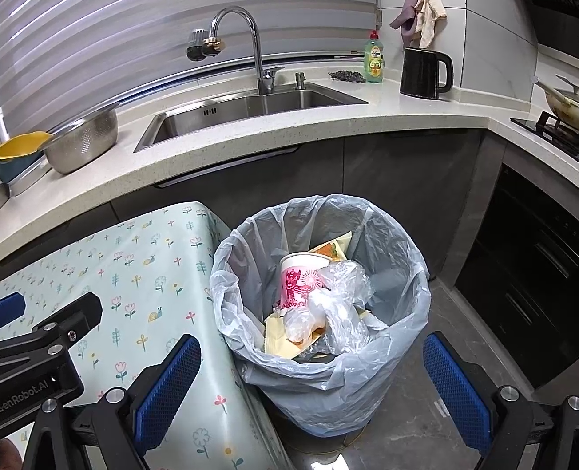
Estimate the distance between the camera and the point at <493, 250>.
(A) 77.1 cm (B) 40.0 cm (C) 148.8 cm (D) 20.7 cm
A
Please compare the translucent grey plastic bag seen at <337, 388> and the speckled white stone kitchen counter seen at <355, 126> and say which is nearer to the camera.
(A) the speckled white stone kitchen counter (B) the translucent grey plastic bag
B
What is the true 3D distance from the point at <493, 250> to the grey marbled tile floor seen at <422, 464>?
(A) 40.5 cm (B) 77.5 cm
B
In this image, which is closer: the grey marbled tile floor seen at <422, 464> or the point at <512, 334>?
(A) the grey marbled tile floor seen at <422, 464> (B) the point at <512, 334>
A
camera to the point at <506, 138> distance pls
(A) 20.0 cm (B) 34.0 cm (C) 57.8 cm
C
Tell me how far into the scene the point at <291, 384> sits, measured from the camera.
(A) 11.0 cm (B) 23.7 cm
B
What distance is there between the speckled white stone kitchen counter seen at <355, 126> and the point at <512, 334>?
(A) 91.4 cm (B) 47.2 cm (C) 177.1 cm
A
